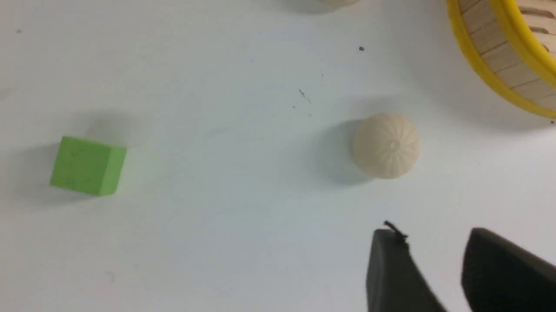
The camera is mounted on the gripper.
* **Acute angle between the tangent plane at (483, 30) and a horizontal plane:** 87°
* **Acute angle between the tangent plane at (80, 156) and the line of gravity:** 86°
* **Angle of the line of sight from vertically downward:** 6°
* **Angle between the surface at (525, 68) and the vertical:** 3°
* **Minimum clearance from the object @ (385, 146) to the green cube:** 17.5 cm
